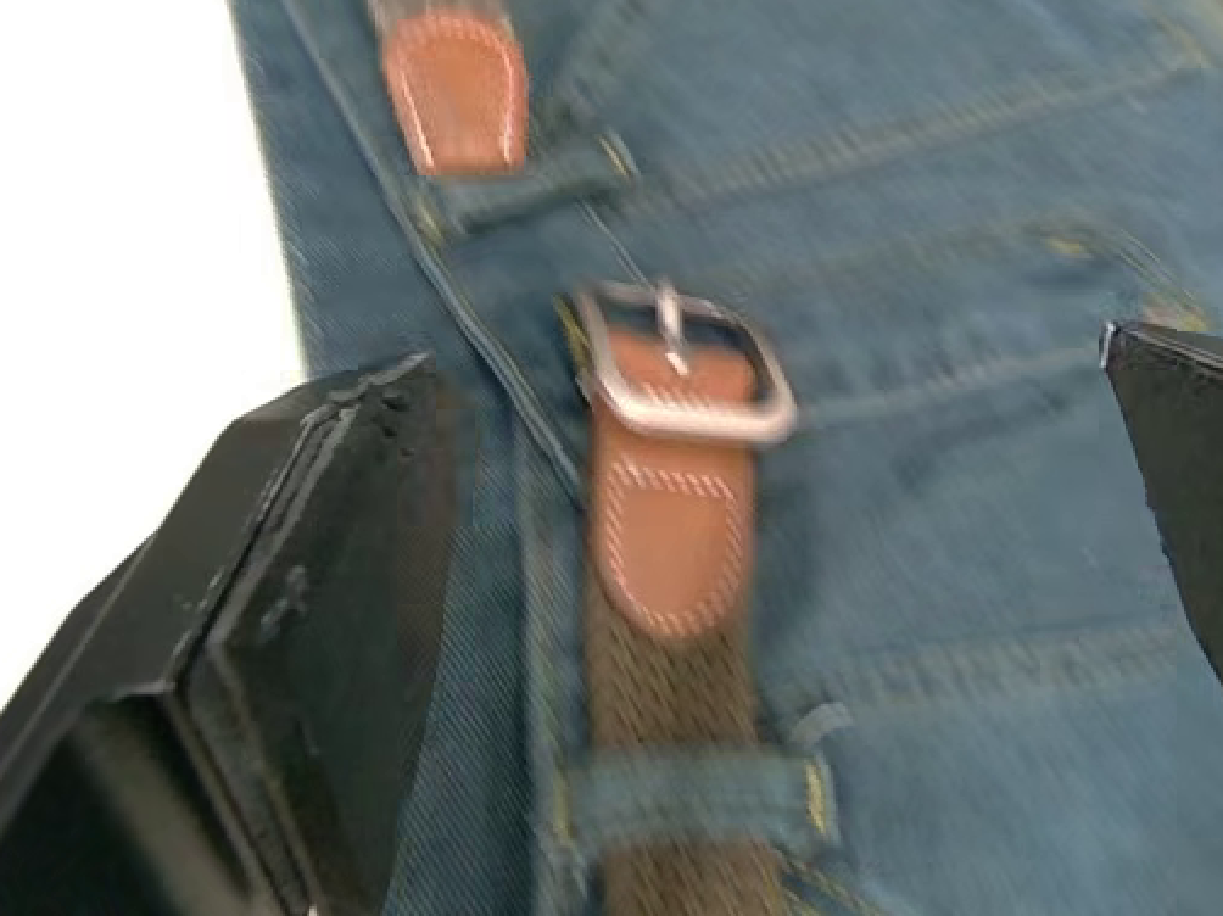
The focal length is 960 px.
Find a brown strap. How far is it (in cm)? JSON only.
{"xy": [447, 37], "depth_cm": 22.3}
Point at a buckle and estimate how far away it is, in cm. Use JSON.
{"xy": [761, 422], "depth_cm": 18.7}
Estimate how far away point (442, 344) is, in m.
0.197
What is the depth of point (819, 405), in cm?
21.0
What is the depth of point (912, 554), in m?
0.198
